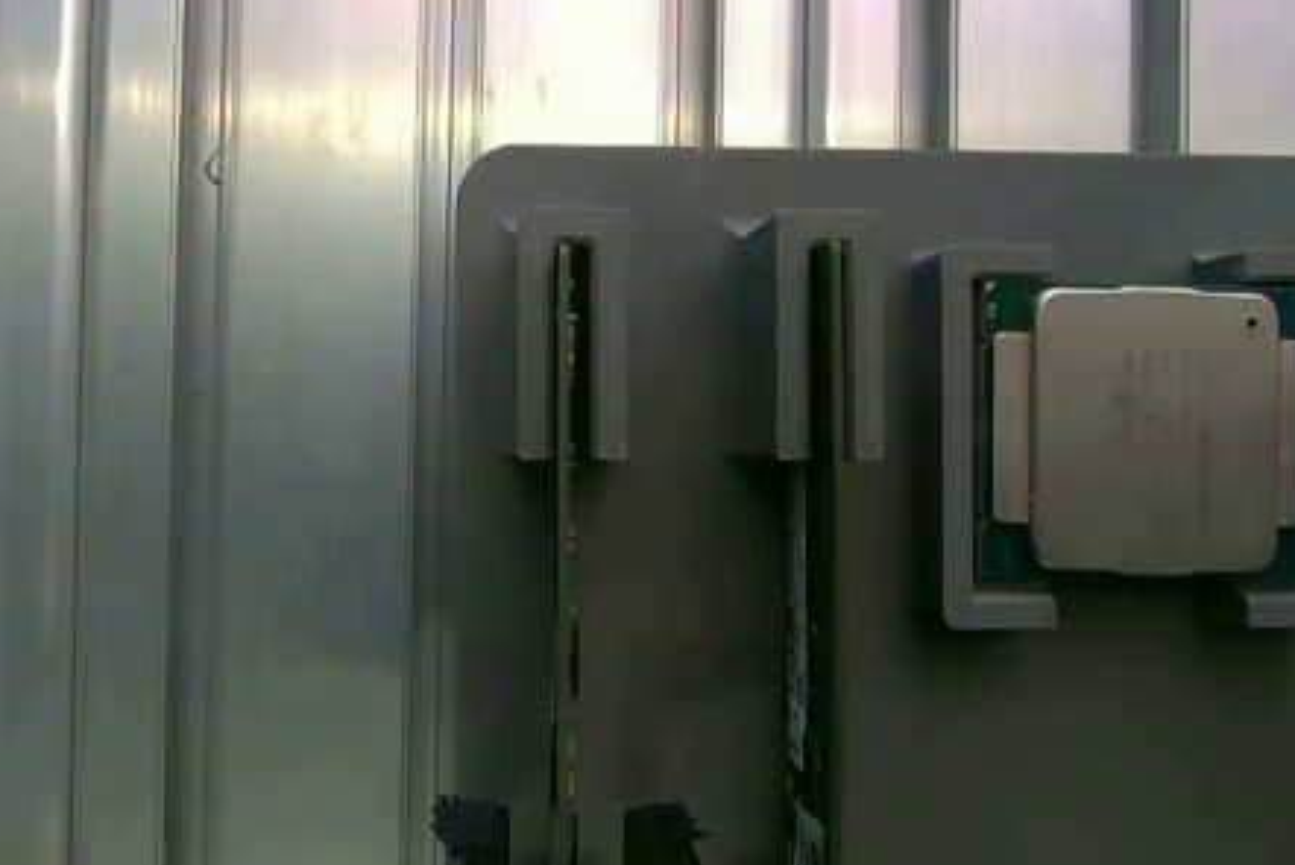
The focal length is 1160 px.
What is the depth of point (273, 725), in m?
0.19
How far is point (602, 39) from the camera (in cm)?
19.1
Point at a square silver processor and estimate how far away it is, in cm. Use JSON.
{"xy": [1152, 379], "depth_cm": 17.2}
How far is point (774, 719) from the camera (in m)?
0.18
